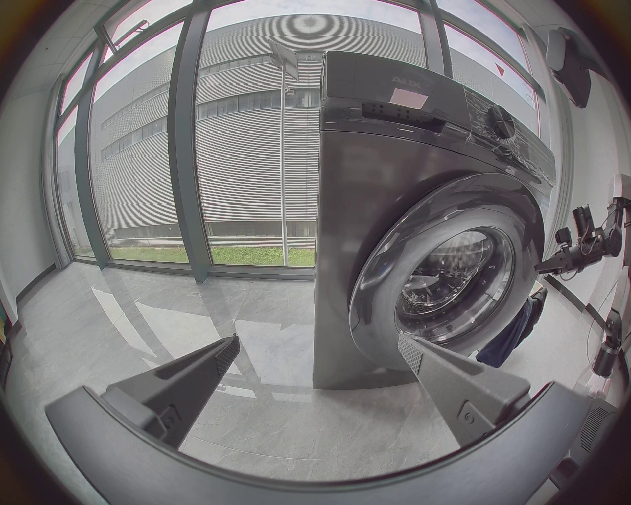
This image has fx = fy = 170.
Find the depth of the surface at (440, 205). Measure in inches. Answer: 7.5 in
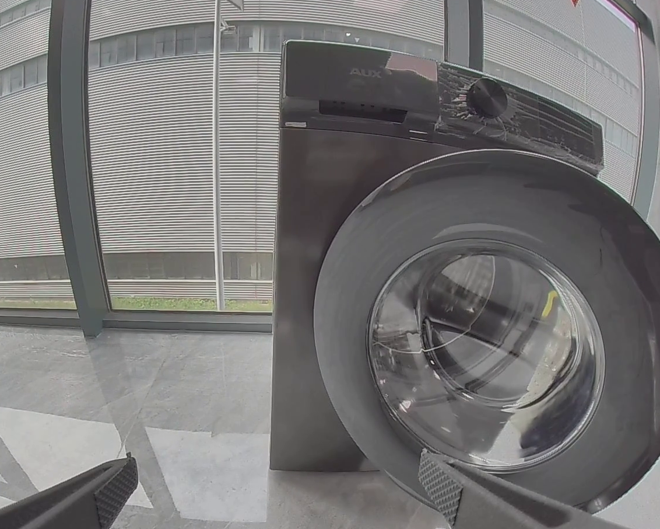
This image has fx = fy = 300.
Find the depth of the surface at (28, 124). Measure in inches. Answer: 33.0 in
